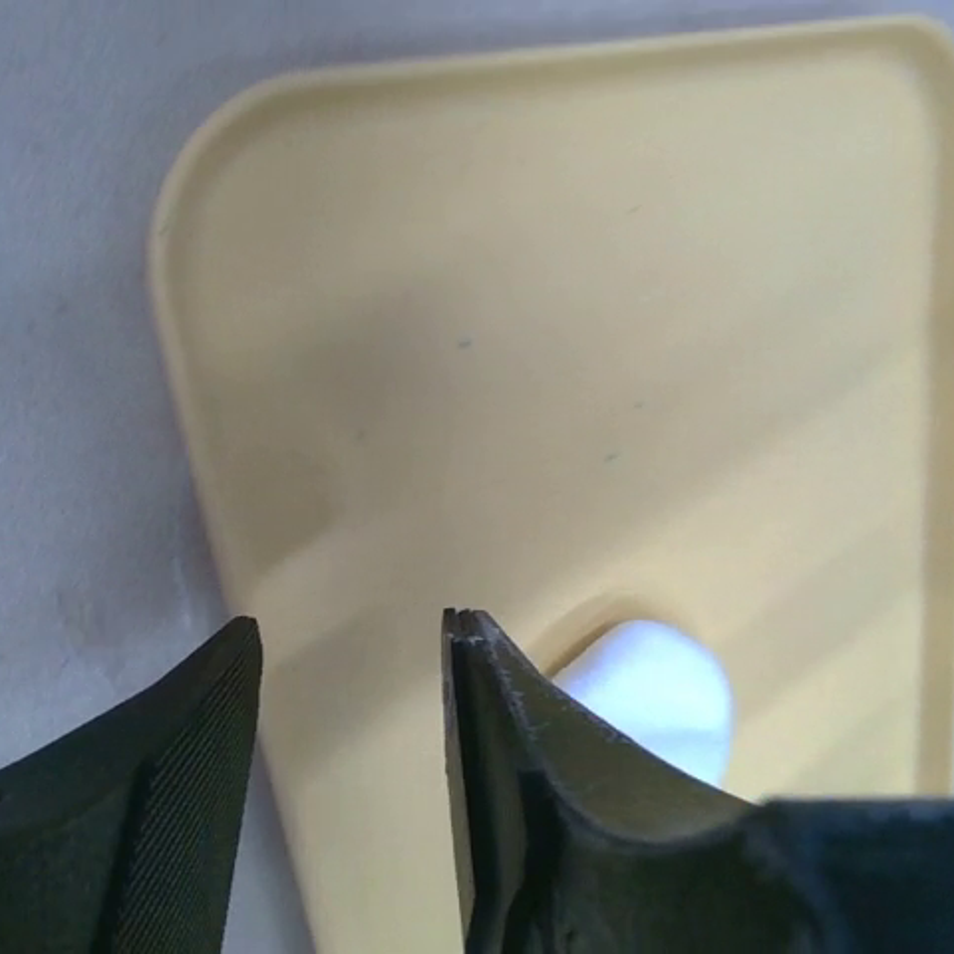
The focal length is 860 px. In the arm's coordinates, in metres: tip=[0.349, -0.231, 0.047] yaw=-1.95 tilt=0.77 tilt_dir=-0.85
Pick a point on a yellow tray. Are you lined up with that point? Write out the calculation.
Yellow tray: pixel (561, 283)
Going straight down, the gripper lands at: (300, 571)
Error right in the image ≈ 0.062 m
Error up in the image ≈ 0.061 m
Image right, in the arm's axes = (cos(yaw), sin(yaw)) = (cos(-1.95), sin(-1.95)) = (-0.370, -0.929)
Image up, in the arm's axes = (-sin(yaw), cos(yaw)) = (0.929, -0.370)
Move = error right * image right + error up * image up = 0.062 * (-0.370, -0.929) + 0.061 * (0.929, -0.370) = (0.034, -0.080) m
New position = tip + move = (0.349, -0.231) + (0.034, -0.080) = (0.383, -0.311) m
Length of the move = sqrt(0.034^2 + (-0.080)^2) = 0.087 m
Lined up (within 0.02 m)? 0.087 >= 0.02, so no
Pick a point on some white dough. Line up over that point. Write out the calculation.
White dough: pixel (644, 676)
Going straight down, the gripper lands at: (300, 571)
Error right in the image ≈ 0.087 m
Error up in the image ≈ -0.035 m
Image right, in the arm's axes = (cos(yaw), sin(yaw)) = (cos(-1.95), sin(-1.95)) = (-0.370, -0.929)
Image up, in the arm's axes = (-sin(yaw), cos(yaw)) = (0.929, -0.370)
Move = error right * image right + error up * image up = 0.087 * (-0.370, -0.929) + (-0.035) * (0.929, -0.370) = (-0.065, -0.068) m
New position = tip + move = (0.349, -0.231) + (-0.065, -0.068) = (0.284, -0.299) m
Length of the move = sqrt((-0.065)^2 + (-0.068)^2) = 0.094 m
Lined up before the move (within 0.02 m)? 0.094 >= 0.02, so no
